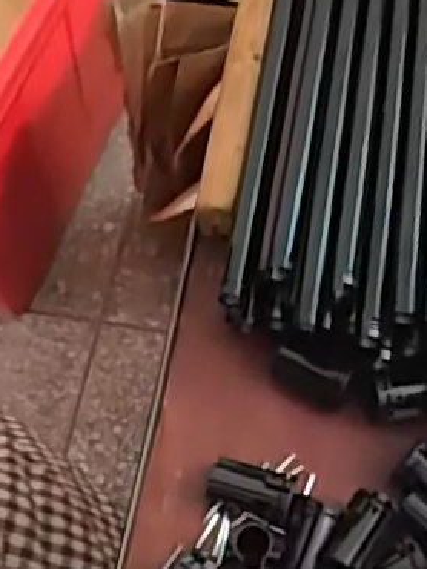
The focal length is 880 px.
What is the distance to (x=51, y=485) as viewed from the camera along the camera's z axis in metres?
0.525

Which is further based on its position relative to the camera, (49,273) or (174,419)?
(49,273)

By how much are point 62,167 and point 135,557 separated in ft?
2.834

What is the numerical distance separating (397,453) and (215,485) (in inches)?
3.07

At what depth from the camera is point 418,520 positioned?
341 mm

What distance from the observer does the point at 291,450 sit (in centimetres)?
37.4

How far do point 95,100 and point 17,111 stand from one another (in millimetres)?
250

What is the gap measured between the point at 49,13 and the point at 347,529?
72.5 centimetres

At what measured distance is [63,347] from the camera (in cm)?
119.8

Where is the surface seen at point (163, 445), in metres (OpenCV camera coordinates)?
(-0.021, 0.069, 0.376)

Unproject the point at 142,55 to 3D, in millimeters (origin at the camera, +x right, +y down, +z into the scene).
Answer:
(-79, -259, 1037)

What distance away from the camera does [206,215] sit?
1.348 feet

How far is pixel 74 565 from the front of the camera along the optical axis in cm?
48.8

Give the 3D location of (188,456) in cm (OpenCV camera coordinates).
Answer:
(-1.1, 7.3, 37.2)

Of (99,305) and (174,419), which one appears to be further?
(99,305)

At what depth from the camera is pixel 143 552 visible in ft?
1.154

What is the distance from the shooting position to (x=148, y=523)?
0.359 m

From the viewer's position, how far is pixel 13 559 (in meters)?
0.468

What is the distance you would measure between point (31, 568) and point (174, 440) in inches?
5.87

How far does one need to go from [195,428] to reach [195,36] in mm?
585
